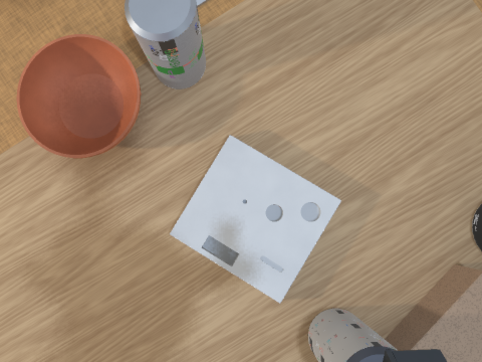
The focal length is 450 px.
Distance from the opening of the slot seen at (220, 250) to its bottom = 1.5 cm
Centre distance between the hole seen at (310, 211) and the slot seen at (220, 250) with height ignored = 9.2 cm
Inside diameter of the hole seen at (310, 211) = 1.9 cm
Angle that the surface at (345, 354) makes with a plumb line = 1 degree
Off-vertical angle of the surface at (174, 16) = 90 degrees
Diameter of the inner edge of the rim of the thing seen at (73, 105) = 11.1 cm
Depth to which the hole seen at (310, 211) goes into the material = 0.7 cm
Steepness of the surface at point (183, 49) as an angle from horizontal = 90 degrees
